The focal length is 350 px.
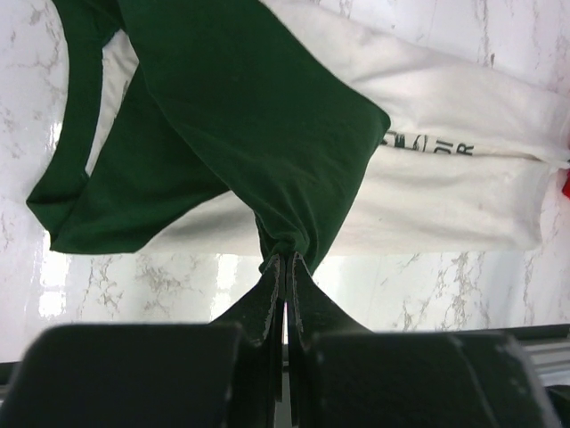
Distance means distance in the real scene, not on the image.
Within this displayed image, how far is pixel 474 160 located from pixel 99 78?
0.45 meters

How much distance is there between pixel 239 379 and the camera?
0.04 m

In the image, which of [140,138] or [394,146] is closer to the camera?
[140,138]

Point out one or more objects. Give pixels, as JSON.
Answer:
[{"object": "bunched green sleeve", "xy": [289, 239]}]

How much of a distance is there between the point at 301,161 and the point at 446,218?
27.5cm

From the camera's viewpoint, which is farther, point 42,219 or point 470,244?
point 470,244

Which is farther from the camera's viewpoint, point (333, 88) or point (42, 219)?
point (333, 88)

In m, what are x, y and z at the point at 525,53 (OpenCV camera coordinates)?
(0.320, -0.220, 0.469)

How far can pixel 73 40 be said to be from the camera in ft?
0.86

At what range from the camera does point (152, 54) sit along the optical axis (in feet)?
0.90

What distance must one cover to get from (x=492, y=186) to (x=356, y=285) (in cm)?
25.4

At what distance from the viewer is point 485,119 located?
0.46 m

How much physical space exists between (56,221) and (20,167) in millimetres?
49

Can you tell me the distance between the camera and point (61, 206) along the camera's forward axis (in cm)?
27.1

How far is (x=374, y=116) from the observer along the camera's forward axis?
1.182 ft

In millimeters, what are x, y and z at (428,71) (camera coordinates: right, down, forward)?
(163, -169, 408)

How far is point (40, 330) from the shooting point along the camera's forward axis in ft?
0.97

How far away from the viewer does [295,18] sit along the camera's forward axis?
0.33m
